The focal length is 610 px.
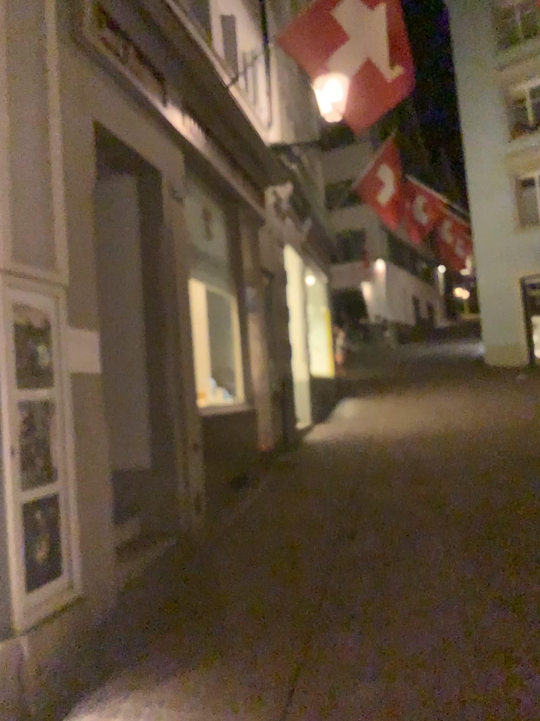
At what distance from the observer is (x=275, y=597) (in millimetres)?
3770

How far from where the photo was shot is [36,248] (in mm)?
2996

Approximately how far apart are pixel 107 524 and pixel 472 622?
7.20 ft

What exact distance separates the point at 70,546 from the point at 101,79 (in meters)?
3.13

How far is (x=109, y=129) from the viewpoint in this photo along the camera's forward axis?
14.7 feet

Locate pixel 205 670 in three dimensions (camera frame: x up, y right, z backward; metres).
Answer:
(-1.55, -0.31, -2.98)

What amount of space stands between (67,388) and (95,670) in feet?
4.60

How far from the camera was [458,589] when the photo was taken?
365 centimetres

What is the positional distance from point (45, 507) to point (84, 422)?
0.56 meters

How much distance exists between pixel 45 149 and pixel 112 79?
1693 millimetres

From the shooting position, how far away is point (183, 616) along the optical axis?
3.56 m

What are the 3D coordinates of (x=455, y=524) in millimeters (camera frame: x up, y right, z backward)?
(-1327, 1450, -4742)

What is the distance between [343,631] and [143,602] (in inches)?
49.4

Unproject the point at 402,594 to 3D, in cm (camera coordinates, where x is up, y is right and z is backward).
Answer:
(-144, 80, -365)

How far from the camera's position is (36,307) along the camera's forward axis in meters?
2.99

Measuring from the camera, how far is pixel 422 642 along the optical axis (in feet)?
10.1

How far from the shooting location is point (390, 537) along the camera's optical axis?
15.2ft

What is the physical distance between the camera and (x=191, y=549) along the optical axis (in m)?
4.66
